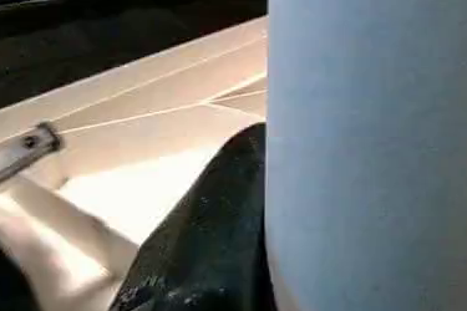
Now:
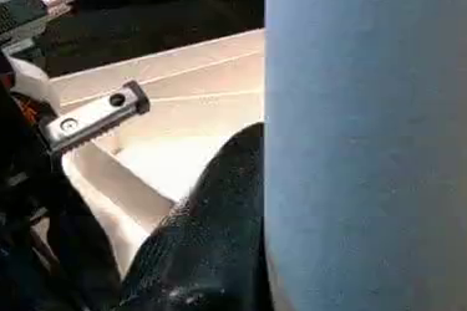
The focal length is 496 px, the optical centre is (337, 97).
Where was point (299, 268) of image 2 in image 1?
moved
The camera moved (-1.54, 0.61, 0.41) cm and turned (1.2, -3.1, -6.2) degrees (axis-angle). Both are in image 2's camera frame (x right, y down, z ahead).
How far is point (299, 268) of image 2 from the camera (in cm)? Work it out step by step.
In image 1: it moved, so can't triangulate
Depth ~ 6.8 cm
